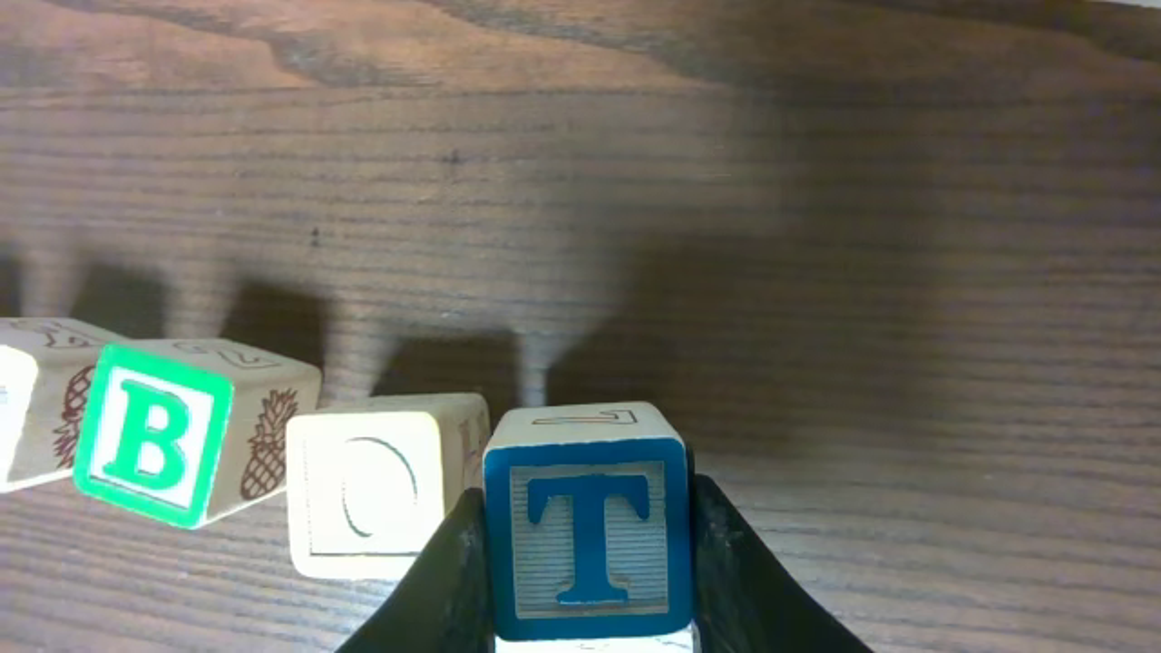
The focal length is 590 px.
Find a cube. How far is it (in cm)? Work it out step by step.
Position in the image: (385, 452)
Opposite edges: (287, 487), (467, 487)
Span in the image = 467 − 287 = 180 px
Physical span ≈ 3.2 cm
Distance = focal length × physical span ÷ span in the image = 590 × 3.2 ÷ 180 = 10.5 cm
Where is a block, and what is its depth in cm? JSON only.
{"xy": [586, 472], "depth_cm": 8.5}
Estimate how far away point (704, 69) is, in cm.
12.6
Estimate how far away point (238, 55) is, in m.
0.142
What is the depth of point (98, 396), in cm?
11.2
